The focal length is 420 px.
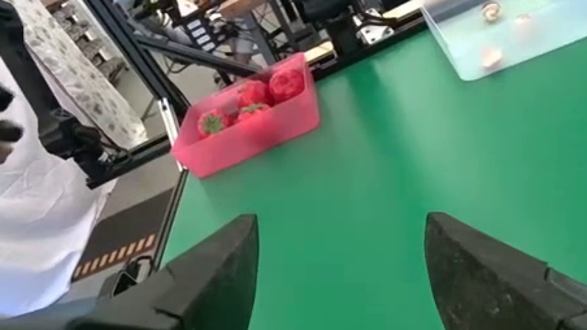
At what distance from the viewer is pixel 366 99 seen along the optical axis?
68.7 cm

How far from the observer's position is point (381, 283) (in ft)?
1.32

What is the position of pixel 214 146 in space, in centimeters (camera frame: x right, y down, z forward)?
(-12.9, -3.1, 70.3)

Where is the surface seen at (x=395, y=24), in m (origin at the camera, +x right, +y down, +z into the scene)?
(0.200, -0.276, 0.825)

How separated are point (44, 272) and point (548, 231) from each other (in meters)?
2.67

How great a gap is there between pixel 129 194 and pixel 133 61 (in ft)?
8.21

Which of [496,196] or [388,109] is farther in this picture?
[388,109]

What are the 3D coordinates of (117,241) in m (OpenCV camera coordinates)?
(-1.097, 0.473, 2.667)

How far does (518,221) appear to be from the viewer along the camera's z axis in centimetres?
38.5

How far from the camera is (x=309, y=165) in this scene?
619 millimetres

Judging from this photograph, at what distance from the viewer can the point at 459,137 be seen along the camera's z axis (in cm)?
51.2

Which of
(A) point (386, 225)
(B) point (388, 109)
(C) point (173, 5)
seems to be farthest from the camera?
(C) point (173, 5)

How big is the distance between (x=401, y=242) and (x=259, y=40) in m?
2.19

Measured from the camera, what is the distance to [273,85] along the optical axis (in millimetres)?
761

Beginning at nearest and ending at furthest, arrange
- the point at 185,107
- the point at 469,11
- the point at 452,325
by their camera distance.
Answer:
the point at 452,325 → the point at 469,11 → the point at 185,107

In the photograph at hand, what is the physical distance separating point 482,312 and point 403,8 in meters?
0.89

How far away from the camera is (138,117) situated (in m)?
3.89

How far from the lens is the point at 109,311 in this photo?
0.200 ft

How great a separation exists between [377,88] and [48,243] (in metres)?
2.49

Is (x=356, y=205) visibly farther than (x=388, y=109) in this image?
No

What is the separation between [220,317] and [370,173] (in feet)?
1.56

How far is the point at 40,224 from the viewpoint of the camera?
2.55m

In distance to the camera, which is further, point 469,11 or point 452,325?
point 469,11
